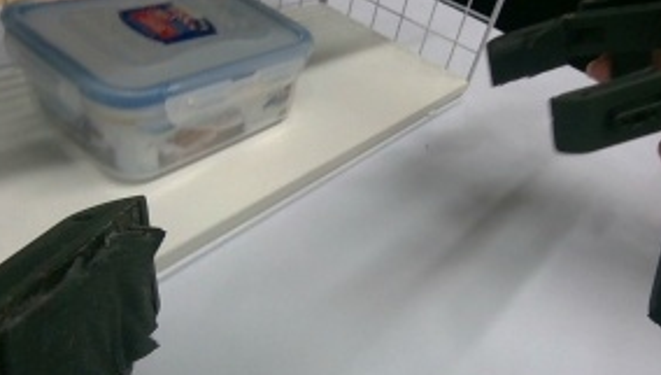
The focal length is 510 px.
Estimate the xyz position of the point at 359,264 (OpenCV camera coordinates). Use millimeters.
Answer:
(14, 37, 243)

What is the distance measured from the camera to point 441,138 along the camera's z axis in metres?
0.35

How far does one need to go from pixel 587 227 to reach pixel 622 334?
0.264ft

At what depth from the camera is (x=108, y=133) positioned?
0.701ft

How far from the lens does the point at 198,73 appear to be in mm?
217

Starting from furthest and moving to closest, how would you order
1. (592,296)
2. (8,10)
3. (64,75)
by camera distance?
(592,296), (8,10), (64,75)

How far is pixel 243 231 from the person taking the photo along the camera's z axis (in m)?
0.24

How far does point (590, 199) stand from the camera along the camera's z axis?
1.076ft

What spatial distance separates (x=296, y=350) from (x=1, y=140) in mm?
165

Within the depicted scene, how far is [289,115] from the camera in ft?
1.00

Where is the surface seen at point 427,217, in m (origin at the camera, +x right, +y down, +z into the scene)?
(0.054, 0.017, 0.280)

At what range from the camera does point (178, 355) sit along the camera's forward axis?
19.0 cm

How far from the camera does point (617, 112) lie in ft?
0.58

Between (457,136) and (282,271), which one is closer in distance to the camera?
(282,271)

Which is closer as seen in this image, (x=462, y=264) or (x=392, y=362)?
(x=392, y=362)

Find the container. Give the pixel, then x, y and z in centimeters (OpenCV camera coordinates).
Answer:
(159, 71), at (-7.0, -4.8, 21.3)

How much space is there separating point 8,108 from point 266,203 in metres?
0.14

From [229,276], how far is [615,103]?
168 mm
